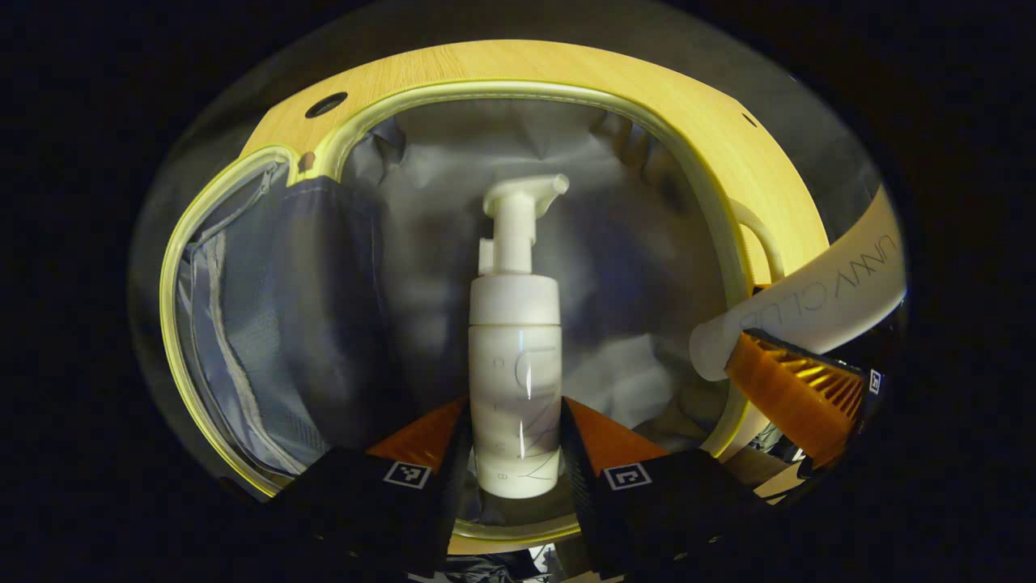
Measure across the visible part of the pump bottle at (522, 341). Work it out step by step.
True size ≈ 3.9 cm
Edge pixels: (468, 340), (561, 343)
Size in pixels = √((561 - 468)² + (343 - 340)²) = 93 px
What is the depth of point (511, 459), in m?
0.091
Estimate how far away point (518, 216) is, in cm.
11.6
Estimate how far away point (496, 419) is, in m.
0.095
